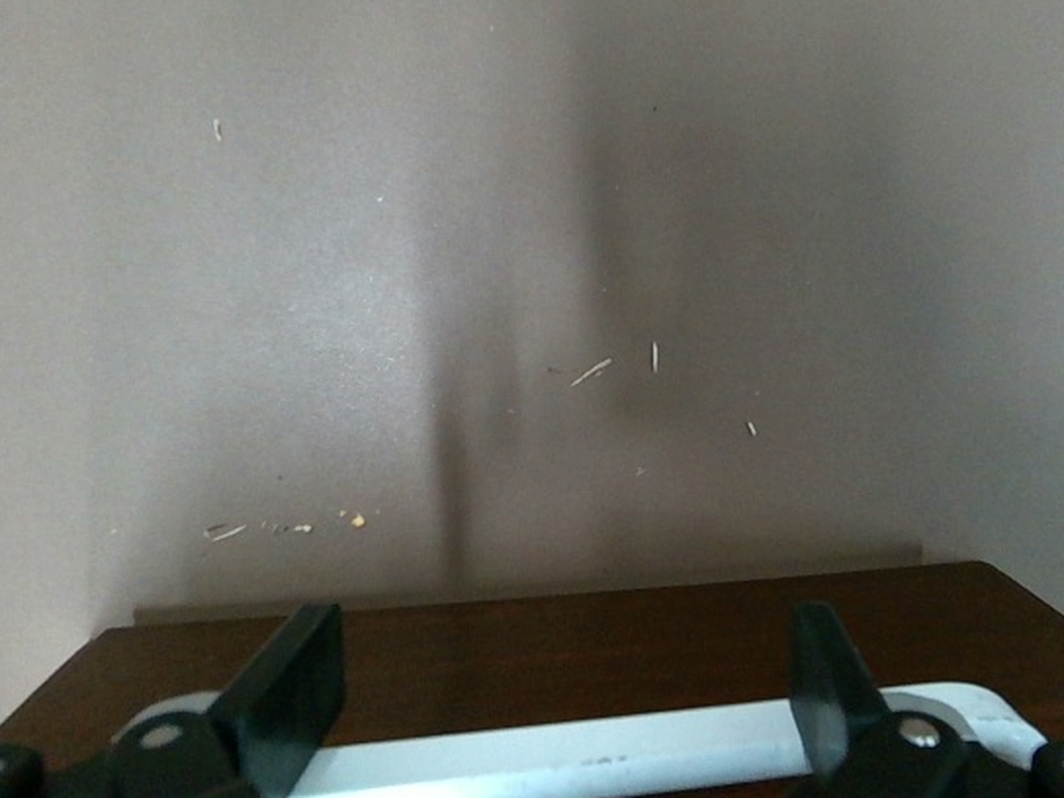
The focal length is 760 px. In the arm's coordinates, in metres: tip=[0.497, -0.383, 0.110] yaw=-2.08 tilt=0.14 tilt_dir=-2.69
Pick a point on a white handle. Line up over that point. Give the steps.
White handle: pixel (607, 752)
Where the gripper would land: (547, 453)
Offset right in the picture ≈ 0.007 m
Offset up in the picture ≈ -0.018 m
Picture right, in the arm's axes = (cos(yaw), sin(yaw)) = (cos(-2.08), sin(-2.08)) = (-0.487, -0.873)
Picture up, in the arm's axes = (-sin(yaw), cos(yaw)) = (0.873, -0.487)
Move = offset right × picture right + offset up × picture up = 0.007 × (-0.487, -0.873) + (-0.018) × (0.873, -0.487) = (-0.019, 0.003) m
New position = tip + move = (0.497, -0.383) + (-0.019, 0.003) = (0.478, -0.380) m
Distance to move = √((-0.019)² + 0.003²) = 0.019 m
Lined up to begin with (within 0.02 m)? 0.019 < 0.02, so yes
